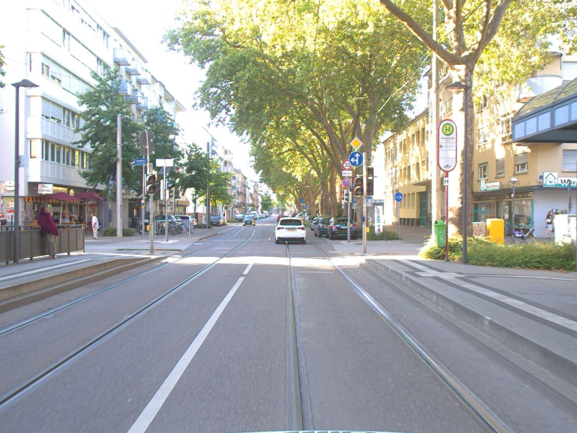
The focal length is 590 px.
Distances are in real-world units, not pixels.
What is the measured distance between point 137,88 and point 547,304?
59.7m

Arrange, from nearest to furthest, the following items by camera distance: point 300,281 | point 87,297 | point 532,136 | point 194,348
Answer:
point 194,348, point 532,136, point 87,297, point 300,281

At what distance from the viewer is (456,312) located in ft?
27.6

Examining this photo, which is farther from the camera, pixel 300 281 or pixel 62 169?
pixel 62 169

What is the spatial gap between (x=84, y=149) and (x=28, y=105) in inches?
325

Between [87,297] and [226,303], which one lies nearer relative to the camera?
[226,303]

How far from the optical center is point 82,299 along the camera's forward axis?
11.3m

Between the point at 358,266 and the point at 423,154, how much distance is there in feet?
169

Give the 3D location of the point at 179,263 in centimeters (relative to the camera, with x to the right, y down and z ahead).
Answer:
(-364, 150, 1966)

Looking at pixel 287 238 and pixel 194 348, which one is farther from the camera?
pixel 287 238

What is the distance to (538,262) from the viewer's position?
1492 centimetres

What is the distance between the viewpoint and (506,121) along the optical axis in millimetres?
42422

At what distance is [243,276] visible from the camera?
15.0 m

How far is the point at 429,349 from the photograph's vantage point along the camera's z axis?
6.88m

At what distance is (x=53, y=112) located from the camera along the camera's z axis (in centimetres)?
4064

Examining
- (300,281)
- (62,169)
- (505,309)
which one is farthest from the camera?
(62,169)

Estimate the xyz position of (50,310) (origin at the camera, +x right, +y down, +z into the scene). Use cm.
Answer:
(-395, 149, 980)

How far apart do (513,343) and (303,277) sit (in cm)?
883

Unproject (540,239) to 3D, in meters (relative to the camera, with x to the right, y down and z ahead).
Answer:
(6.90, 0.60, 15.94)

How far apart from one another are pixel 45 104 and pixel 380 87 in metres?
22.1

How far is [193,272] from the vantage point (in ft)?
53.5

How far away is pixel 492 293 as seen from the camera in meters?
9.25

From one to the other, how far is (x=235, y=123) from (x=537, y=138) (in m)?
35.9
